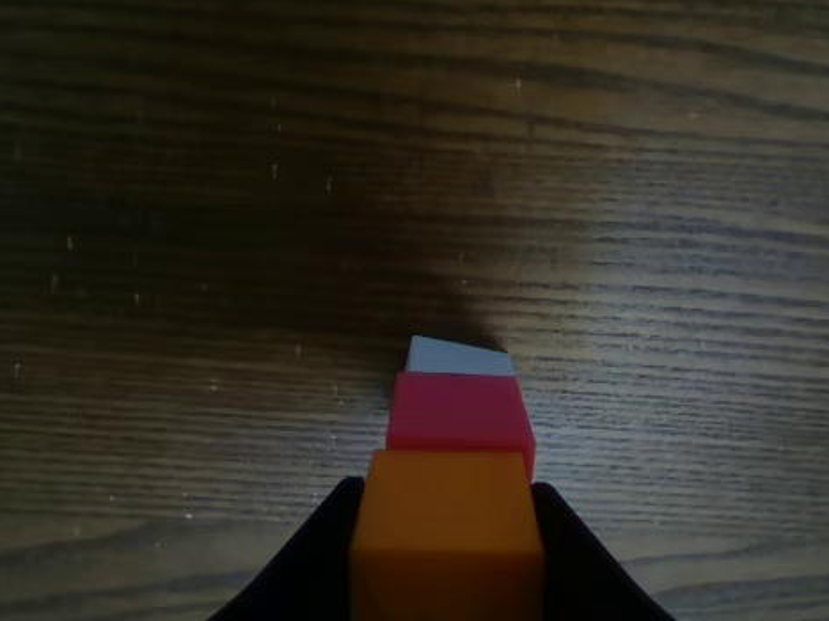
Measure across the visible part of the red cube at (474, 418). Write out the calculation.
Real size ≈ 2.7 cm
Opposite edges: (394, 402), (531, 430)
Apparent size = sqrt((531 - 394)^2 + (430 - 402)^2) = 140 px
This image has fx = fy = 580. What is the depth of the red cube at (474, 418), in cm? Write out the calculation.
Distance from the camera = focal length * real size / apparent size = 580 * 2.7 / 140 = 11.2 cm
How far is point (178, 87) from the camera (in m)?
0.131
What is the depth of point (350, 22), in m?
0.128
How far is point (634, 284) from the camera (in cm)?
14.6
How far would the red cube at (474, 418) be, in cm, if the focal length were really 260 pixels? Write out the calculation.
Distance from the camera = focal length * real size / apparent size = 260 * 2.7 / 140 = 5.0 cm
